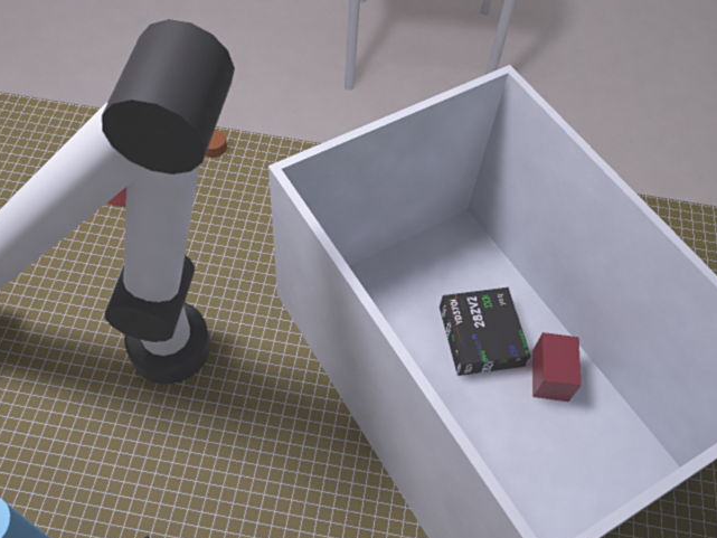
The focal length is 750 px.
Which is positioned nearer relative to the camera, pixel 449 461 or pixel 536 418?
pixel 449 461

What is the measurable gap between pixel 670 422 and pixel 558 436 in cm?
10.5

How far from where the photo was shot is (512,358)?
0.77 m

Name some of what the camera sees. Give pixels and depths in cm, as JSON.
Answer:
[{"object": "box", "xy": [483, 331], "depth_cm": 78.5}, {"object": "block", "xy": [556, 367], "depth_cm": 75.1}]

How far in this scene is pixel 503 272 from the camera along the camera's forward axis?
33.80 inches

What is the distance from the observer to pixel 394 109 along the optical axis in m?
2.10

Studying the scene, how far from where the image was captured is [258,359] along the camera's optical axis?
30.96 inches

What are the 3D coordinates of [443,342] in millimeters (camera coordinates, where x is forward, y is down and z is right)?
(806, 79, 91)

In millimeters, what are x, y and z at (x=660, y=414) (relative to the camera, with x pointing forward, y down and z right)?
(739, 141, 293)

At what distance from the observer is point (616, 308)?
72.8cm

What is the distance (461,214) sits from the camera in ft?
2.95

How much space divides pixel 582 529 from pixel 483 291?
0.832 feet

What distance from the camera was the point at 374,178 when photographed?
736 mm

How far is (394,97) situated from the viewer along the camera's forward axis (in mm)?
2119

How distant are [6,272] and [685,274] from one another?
56.5 centimetres

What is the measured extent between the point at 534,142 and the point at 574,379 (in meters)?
0.23
